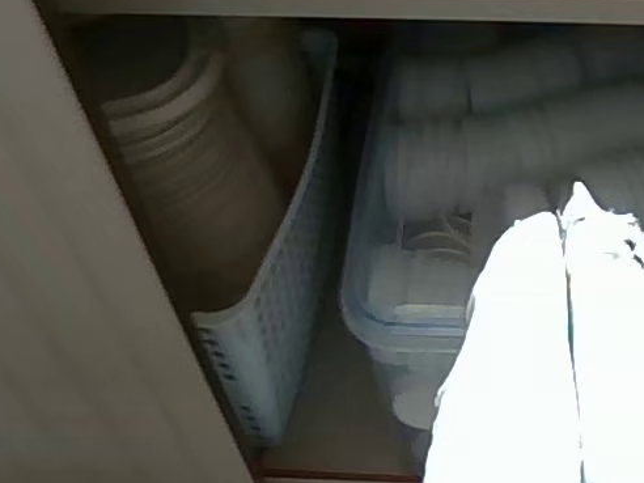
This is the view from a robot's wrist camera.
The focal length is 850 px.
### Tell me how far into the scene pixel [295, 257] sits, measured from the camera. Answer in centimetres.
About 68.4 cm.

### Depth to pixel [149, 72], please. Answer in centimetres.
About 56.6 cm.

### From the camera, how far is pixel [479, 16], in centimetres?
About 44.2 cm.

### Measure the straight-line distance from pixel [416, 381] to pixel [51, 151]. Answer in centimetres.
About 31.1 cm.

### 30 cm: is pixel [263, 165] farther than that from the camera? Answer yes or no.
Yes.

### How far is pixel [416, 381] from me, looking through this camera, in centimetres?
About 61.2 cm.

